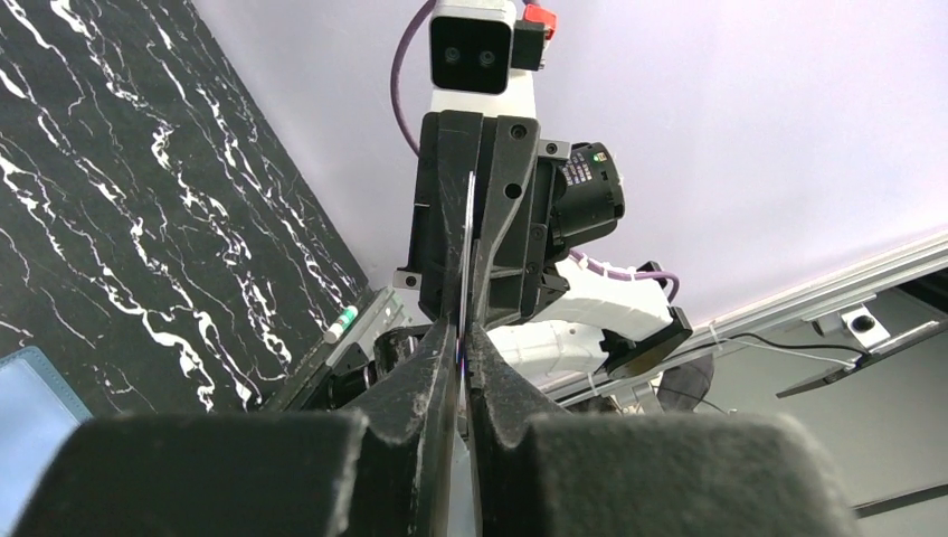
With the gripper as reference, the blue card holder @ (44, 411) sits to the left.
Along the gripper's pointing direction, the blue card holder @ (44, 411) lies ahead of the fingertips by 3 centimetres.
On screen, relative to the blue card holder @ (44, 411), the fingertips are higher.
